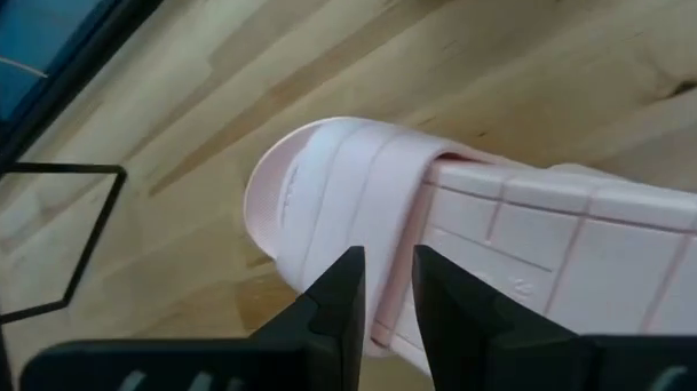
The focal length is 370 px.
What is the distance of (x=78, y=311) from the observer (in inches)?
16.24

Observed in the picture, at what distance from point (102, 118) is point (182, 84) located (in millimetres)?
126

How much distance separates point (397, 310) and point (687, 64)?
153 millimetres

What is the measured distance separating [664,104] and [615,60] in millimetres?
27

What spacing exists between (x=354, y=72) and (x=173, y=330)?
0.884 feet

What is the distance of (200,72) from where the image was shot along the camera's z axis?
290 mm

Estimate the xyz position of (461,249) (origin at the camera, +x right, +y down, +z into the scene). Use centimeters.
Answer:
(4.3, 2.1, 14.0)

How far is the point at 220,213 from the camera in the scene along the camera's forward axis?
28.8cm

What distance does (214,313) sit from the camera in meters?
0.298

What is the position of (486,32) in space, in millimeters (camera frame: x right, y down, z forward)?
(68, -80, 182)

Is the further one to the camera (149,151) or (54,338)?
(54,338)

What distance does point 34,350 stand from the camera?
0.471 metres

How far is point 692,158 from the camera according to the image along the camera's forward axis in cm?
14.5

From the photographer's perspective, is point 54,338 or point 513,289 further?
point 54,338

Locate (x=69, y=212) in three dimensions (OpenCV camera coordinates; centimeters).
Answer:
(-30.6, 1.8, 41.2)

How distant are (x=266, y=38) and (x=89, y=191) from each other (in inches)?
10.66

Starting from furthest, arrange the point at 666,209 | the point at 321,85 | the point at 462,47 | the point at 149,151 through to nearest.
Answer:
the point at 149,151
the point at 321,85
the point at 462,47
the point at 666,209

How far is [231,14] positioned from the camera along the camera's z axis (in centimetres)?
26.7

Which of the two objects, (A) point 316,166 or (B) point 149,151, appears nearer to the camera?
(A) point 316,166

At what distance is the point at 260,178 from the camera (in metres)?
0.235

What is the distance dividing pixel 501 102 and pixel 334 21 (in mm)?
111

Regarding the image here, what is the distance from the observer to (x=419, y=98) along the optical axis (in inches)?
7.93

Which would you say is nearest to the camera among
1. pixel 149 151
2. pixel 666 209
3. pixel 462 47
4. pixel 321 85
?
pixel 666 209
